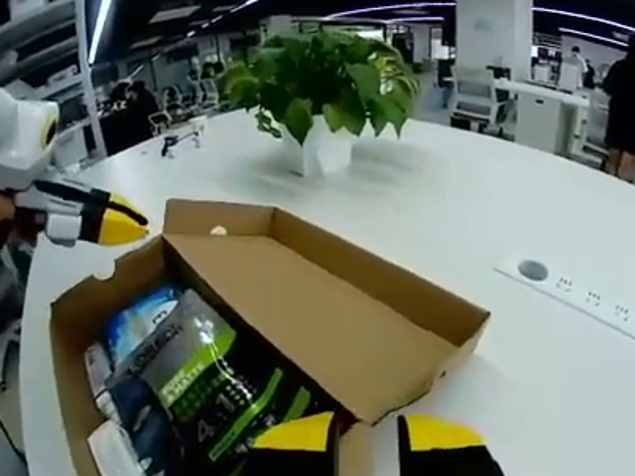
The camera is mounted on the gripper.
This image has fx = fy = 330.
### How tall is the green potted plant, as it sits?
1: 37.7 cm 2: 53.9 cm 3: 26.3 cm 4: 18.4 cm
3

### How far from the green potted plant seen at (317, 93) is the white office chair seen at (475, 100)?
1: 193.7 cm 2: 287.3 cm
2

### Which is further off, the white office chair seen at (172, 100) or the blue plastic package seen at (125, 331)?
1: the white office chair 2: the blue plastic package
1

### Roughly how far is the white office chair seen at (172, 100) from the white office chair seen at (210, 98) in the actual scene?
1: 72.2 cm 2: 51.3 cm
1

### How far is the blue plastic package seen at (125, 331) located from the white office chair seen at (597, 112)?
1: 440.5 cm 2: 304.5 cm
2

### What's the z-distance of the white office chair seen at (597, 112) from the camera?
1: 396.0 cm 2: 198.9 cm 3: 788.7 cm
2

